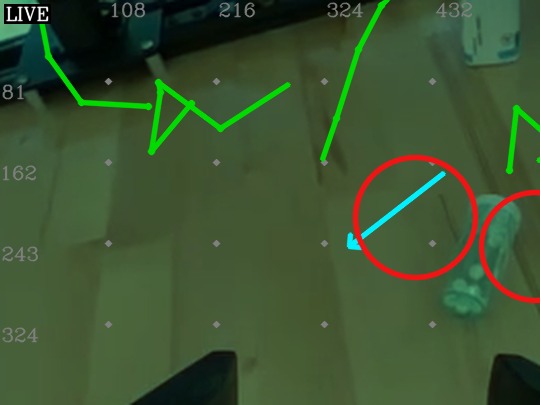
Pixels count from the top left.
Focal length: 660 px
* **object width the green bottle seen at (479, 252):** 2.6 cm
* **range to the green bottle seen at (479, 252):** 32.5 cm
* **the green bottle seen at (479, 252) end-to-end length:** 6.4 cm
